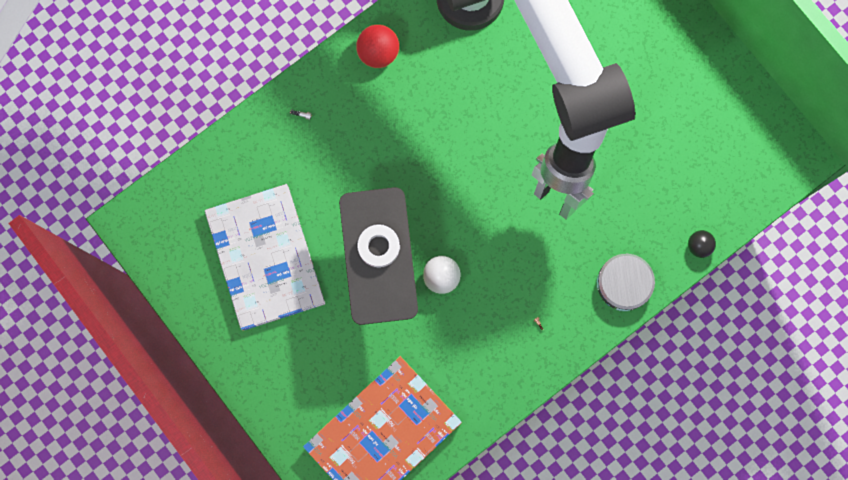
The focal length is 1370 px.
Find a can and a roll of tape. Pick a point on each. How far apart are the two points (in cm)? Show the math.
Can: at (625, 282), depth: about 207.8 cm
Roll of tape: at (376, 233), depth: about 198.0 cm
Gap in the image plane: about 38.1 cm
Depth gap = 207.8 - 198.0 = 9.8 cm
Distance = sqrt(gap in the image plane^2 + depth gap^2) = sqrt(38.1^2 + 9.8^2) = 39.3 cm
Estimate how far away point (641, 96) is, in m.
2.156
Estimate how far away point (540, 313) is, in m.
2.107
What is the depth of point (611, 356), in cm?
284.1
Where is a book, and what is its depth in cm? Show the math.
Location: (264, 257)
Edge pixels: (245, 197), (283, 317)
Size in the image = sqrt((283 - 245)^2 + (317 - 197)^2) = 126 px
True size: about 19.5 cm
Distance from the camera = focal length * true size / size in the image = 1370 * 19.5 / 126 = 212.0 cm
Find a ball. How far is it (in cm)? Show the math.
Location: (377, 46)
Edge pixels: (356, 46), (398, 46)
Size in the image = 398 - 356 = 42 px
True size: about 6.5 cm
Distance from the camera = focal length * true size / size in the image = 1370 * 6.5 / 42 = 212.0 cm
